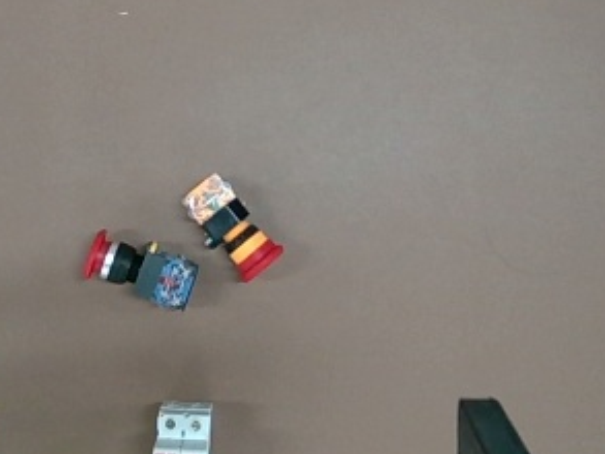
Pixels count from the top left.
What's the camera depth reading for pixel (259, 95)? Use centimeters. A rough figure will do. Just the number. 60
Looking at this photo, what's the depth of pixel (135, 98)? Use centimeters. A rough figure will do. Just the number. 59
how far away is pixel (147, 329) from the camera in this shot
Use centimeters. A rough figure will do. Just the number. 60
From this vantage point, how far off is pixel (490, 27)? Use centimeters. A rough figure will do. Just the number. 60
Compared with pixel (502, 362), is pixel (471, 442) farther from the camera? no
What's the depth of pixel (296, 170) in this frame? Use centimeters. A rough figure will do. Just the number. 60
